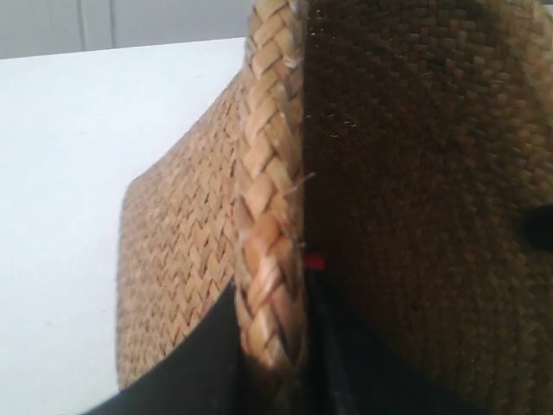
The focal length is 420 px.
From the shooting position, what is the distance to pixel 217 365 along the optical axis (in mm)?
73

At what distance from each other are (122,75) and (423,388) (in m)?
0.597

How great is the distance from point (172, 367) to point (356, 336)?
0.034 m

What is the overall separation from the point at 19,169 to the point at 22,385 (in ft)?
0.734

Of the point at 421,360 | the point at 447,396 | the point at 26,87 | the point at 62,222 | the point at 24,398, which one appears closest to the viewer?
the point at 447,396

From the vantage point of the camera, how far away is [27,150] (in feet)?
1.525

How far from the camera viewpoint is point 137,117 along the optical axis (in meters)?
0.536

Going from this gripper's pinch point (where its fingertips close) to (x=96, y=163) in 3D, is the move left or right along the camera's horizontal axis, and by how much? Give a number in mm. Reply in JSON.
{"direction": "left", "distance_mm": 199}

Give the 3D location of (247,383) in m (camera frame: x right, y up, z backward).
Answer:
(-0.005, -0.034, -0.074)

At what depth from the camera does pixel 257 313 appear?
0.241ft

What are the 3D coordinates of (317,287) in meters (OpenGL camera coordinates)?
(0.010, -0.024, -0.103)

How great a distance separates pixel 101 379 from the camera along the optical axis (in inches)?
13.00

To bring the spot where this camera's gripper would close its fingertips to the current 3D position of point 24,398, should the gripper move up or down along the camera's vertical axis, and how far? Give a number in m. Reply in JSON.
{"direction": "down", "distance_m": 0.120}

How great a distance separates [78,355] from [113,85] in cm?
35.8

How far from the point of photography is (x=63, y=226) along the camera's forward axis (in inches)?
16.23

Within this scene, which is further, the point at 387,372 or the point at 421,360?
the point at 421,360

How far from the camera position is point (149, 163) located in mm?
488

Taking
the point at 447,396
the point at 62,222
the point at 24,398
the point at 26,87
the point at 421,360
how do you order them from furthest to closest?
the point at 26,87
the point at 62,222
the point at 24,398
the point at 421,360
the point at 447,396

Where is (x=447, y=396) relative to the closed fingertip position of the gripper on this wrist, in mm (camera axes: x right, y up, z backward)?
(24, 1, 56)

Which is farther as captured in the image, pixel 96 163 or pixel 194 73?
pixel 194 73

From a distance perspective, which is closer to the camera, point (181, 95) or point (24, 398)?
point (24, 398)

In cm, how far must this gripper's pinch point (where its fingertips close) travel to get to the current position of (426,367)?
11.2

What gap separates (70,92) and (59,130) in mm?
73

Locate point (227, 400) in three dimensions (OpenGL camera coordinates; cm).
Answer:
(-0.7, -3.1, -6.3)

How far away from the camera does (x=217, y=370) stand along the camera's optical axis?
0.233 feet

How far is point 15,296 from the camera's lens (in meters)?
0.359

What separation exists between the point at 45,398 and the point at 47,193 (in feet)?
0.657
